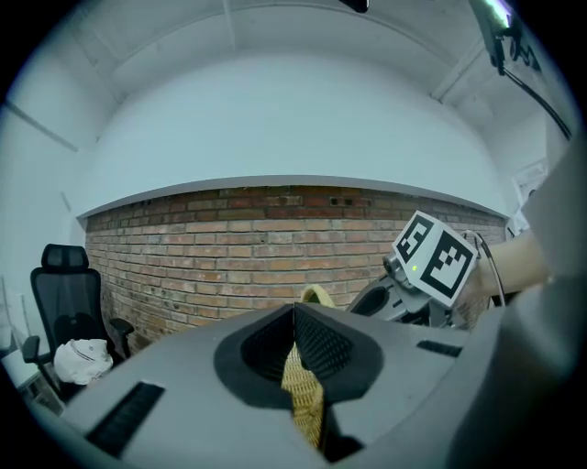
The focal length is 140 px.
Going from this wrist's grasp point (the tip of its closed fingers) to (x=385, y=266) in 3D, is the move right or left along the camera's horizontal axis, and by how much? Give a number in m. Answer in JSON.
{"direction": "right", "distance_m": 0.118}

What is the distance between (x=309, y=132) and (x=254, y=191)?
37.6 cm

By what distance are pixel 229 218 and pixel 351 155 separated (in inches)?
24.50

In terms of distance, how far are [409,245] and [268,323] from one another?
0.533 feet

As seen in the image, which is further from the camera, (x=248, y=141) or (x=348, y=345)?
(x=248, y=141)

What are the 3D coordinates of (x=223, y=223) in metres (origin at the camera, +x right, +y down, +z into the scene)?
(-0.324, -0.053, 0.615)

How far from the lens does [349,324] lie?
0.207 ft

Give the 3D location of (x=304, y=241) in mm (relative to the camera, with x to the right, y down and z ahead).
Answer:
(58, 28, 620)

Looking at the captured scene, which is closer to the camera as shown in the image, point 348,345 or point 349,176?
point 348,345

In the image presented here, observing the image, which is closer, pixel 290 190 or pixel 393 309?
pixel 393 309

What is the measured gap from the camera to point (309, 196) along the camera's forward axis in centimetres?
64.7

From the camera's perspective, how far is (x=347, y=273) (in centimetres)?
60.8

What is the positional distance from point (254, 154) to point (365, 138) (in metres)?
0.528

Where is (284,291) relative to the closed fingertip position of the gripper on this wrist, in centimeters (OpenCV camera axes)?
(-4.0, 19.7, 47.7)

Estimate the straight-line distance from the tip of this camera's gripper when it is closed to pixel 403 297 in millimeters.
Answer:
120

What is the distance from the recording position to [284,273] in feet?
1.961

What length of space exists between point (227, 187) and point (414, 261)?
67.4 centimetres

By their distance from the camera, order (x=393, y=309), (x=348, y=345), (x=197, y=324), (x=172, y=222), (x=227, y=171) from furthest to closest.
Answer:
1. (x=172, y=222)
2. (x=197, y=324)
3. (x=227, y=171)
4. (x=393, y=309)
5. (x=348, y=345)

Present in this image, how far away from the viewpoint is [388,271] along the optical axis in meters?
0.162

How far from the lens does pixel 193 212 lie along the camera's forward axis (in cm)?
61.6

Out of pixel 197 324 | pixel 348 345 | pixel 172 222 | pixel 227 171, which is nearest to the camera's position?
pixel 348 345

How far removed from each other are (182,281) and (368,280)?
0.915 m

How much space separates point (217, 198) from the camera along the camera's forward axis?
24.77 inches

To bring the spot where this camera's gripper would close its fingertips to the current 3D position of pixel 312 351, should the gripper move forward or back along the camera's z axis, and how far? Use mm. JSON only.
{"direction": "back", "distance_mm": 36}

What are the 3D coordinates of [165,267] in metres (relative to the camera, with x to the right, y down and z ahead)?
(-0.668, 0.169, 0.575)

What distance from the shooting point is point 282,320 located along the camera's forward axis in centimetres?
8.7

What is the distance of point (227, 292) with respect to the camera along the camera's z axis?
1.887 ft
